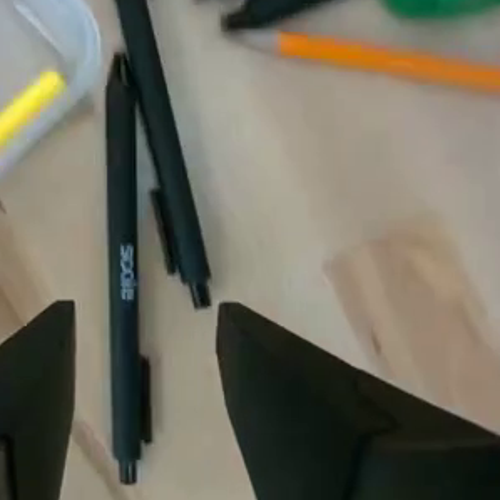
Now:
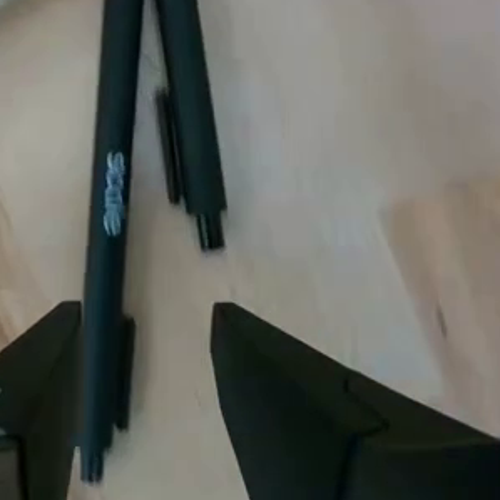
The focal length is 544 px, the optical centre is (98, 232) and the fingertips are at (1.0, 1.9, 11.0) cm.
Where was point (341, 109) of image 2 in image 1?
[288, 191]
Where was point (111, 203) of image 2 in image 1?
[125, 280]
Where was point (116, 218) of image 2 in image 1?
[129, 289]
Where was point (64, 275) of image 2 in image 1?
[93, 332]
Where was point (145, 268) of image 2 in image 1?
[154, 326]
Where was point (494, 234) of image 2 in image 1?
[407, 276]
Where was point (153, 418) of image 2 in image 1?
[171, 437]
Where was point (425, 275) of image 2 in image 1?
[361, 309]
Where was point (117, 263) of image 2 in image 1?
[134, 324]
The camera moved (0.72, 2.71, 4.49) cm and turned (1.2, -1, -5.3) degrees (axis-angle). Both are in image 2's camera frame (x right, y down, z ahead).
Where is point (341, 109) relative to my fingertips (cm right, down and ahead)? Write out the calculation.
Same point in image 1: (288, 191)
Lens distortion: small
Corrected for the turn = (288, 191) rotated by (-1.2, 1, 5.3) degrees = (301, 220)
Shift in y = 220 - 109 = 111 px
Pixels from centre = 220 - 232 = -12 px
Depth = (focal length * move down - pixels from centre * move ahead) / shift = (544 * 2.71 - (-12) * 4.49) / 111 = (1474.24 - (-53.88)) / 111 = 1528.12 / 111 = 13.8 cm
Right of the camera = (x - centre x) * depth / focal length = (341 - 98) * 13.8 / 544 = 6.2 cm
Down from the camera = (y - centre y) * depth / focal length = (109 - 232) * 13.8 / 544 = -3.1 cm
Offset = (right, down, depth) - fingertips = (6.2, -3.1, 13.8) - (1.0, 1.9, 11.0) = (5.2, -5.0, 2.8) cm
If I closed now, would that point be between the fingertips? no
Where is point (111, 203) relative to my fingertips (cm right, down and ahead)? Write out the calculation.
Same point in image 1: (125, 280)
Lens distortion: small
Corrected for the turn = (125, 280) rotated by (-1.2, 1, 5.3) degrees = (129, 294)
Shift in y = 294 - 203 = 91 px
Pixels from centre = 294 - 232 = 62 px
Depth = (focal length * move down - pixels from centre * move ahead) / shift = (544 * 2.71 - 62 * 4.49) / 91 = (1474.24 - 278.38) / 91 = 1195.86 / 91 = 13.1 cm
Right of the camera = (x - centre x) * depth / focal length = (111 - 98) * 13.1 / 544 = 0.3 cm
Down from the camera = (y - centre y) * depth / focal length = (203 - 232) * 13.1 / 544 = -0.7 cm
Offset = (right, down, depth) - fingertips = (0.3, -0.7, 13.1) - (1.0, 1.9, 11.0) = (-0.7, -2.6, 2.1) cm
If I closed now, would that point be between the fingertips? no
